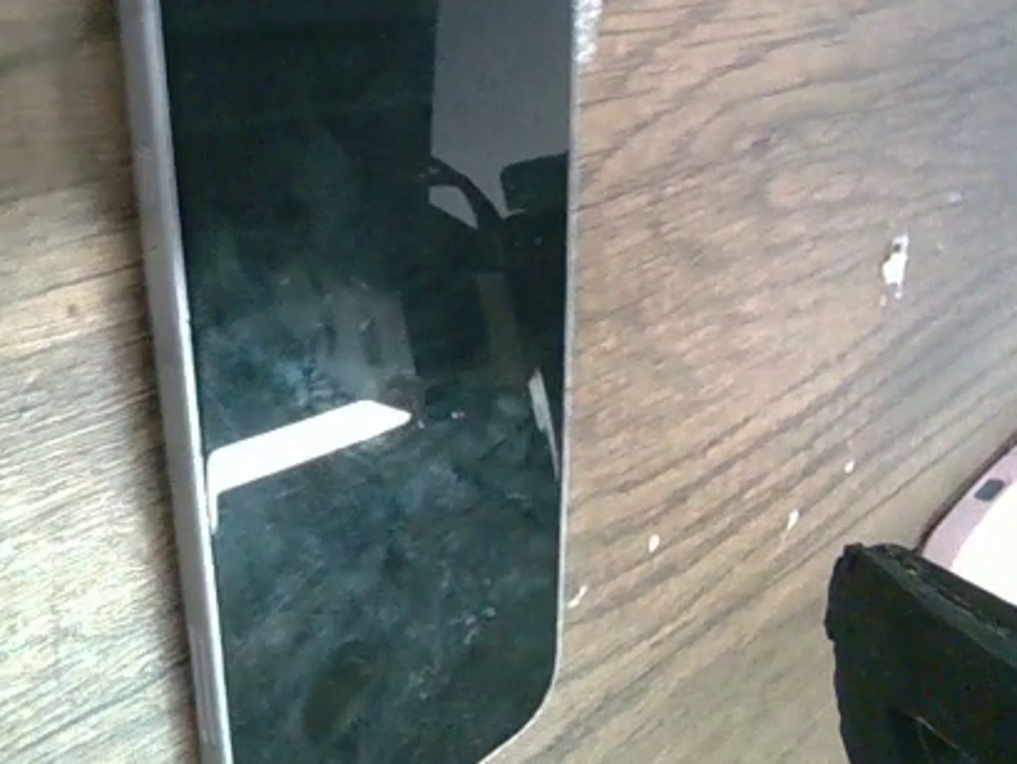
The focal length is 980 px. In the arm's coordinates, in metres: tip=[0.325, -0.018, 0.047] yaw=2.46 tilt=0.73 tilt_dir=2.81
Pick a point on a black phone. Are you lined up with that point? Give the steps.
Black phone: pixel (346, 28)
Where the gripper would land, going straight down: (199, 497)
Error right in the picture ≈ 0.022 m
Error up in the picture ≈ 0.057 m
Picture right, in the arm's axes = (cos(yaw), sin(yaw)) = (cos(2.46), sin(2.46)) = (-0.777, 0.630)
Picture up, in the arm's axes = (-sin(yaw), cos(yaw)) = (-0.630, -0.777)
Move = error right · picture right + error up · picture up = 0.022 · (-0.777, 0.630) + 0.057 · (-0.630, -0.777) = (-0.053, -0.030) m
New position = tip + move = (0.325, -0.018) + (-0.053, -0.030) = (0.272, -0.048) m
Distance to move = √((-0.053)² + (-0.030)²) = 0.061 m
Lined up (within 0.02 m)? 0.061 ≥ 0.02, so no
